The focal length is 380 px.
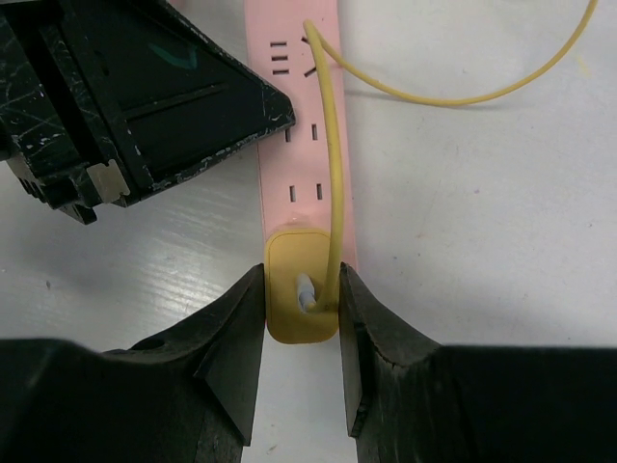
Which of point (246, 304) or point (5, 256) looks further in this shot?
point (5, 256)

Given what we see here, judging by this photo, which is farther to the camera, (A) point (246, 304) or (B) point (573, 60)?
(B) point (573, 60)

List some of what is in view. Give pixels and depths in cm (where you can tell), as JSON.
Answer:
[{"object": "yellow cord", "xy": [333, 145]}, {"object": "yellow plug", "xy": [289, 254], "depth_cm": 15.0}, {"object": "pink power strip", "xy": [289, 164], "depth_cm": 17.5}]

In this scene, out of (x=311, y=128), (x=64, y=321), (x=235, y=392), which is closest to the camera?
(x=235, y=392)

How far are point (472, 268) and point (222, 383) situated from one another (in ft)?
0.554

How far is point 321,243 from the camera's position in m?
0.150

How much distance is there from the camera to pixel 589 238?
0.218 metres

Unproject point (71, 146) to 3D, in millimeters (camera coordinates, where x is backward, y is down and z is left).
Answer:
(-89, -20, 58)

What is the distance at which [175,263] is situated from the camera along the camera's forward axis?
200 millimetres

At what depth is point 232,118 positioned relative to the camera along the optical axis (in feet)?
0.469

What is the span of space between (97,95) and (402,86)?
0.510 ft

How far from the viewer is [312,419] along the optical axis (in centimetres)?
21.1

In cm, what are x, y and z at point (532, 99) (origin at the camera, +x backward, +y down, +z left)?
(-21.2, -7.3, -12.2)

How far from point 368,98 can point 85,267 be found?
0.175m

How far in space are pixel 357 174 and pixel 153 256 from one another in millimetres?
117

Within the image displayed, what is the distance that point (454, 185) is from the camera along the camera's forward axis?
0.211m

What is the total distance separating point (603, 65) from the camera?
21.4cm

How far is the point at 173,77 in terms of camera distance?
0.412 ft
